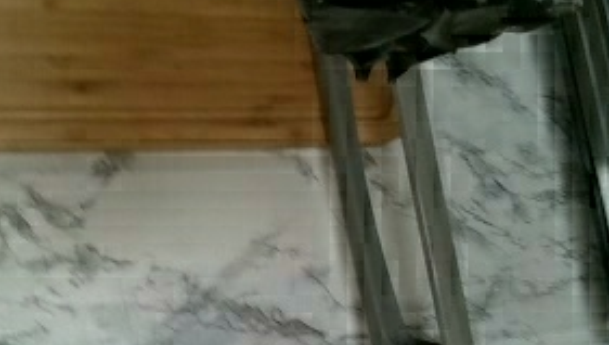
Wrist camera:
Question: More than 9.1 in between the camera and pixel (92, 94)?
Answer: Yes

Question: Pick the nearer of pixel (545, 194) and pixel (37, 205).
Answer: Closer: pixel (37, 205)

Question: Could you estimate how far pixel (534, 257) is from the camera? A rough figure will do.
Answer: Around 19 in.

